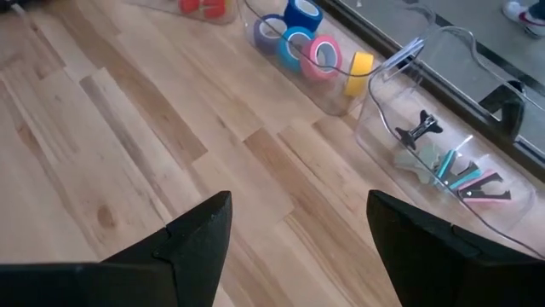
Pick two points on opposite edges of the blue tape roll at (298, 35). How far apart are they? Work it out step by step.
Actual size ~ 6.2 cm
Edge pixels: (285, 67), (301, 27)
Size in the image = sqrt((301 - 285)**2 + (67 - 27)**2) = 43 px
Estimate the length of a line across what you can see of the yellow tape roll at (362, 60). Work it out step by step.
Actual size ~ 6.0 cm
Edge pixels: (353, 97), (365, 54)
Size in the image = sqrt((365 - 353)**2 + (97 - 54)**2) = 45 px
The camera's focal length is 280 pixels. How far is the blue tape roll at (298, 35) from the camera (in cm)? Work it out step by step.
Depth = focal length * actual size / size in the image = 280 * 6.2 / 43 = 40.4 cm
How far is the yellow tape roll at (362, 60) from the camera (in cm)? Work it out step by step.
Depth = focal length * actual size / size in the image = 280 * 6.0 / 45 = 37.3 cm
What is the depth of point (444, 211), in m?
0.359
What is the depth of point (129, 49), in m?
0.460
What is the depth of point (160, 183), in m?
0.369
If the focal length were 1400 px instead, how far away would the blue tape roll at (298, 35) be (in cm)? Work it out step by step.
Depth = focal length * actual size / size in the image = 1400 * 6.2 / 43 = 201.9 cm
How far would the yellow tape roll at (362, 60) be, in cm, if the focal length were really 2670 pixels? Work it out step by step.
Depth = focal length * actual size / size in the image = 2670 * 6.0 / 45 = 356.0 cm
